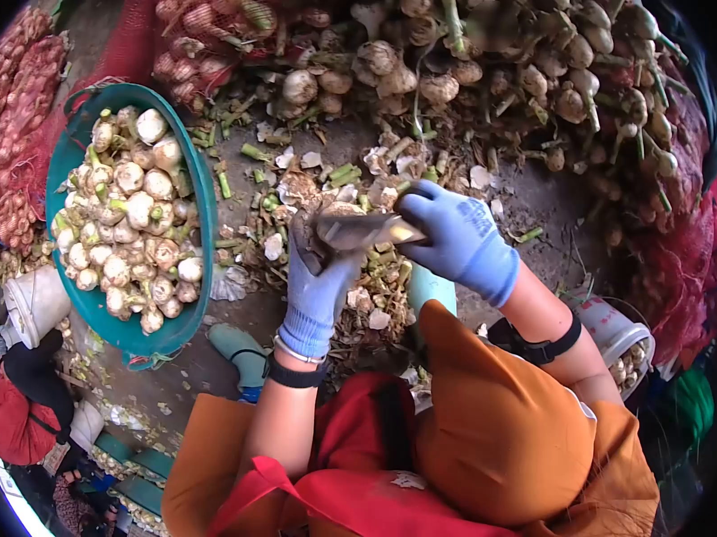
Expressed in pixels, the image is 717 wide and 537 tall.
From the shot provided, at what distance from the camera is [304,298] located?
0.826 ft

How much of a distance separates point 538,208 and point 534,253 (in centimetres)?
9.8

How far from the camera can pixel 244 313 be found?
1.885 feet

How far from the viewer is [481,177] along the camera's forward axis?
45.4 cm

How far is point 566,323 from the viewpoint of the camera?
0.779ft

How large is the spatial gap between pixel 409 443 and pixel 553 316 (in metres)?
0.23

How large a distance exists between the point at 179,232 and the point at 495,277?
0.48 m

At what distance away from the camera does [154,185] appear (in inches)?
12.34

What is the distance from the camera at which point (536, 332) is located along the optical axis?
246 mm

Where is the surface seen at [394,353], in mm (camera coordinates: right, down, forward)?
(69, 162, 504)

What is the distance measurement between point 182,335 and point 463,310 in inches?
21.75

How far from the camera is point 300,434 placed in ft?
0.90

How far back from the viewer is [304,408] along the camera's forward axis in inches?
11.08

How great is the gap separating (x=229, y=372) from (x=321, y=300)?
22.41 inches

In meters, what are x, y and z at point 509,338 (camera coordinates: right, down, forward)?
(0.188, 0.087, 0.296)

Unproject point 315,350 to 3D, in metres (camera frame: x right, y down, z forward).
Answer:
(-0.043, 0.083, 0.268)

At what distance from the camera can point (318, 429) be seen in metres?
0.39

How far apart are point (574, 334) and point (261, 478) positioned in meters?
0.35
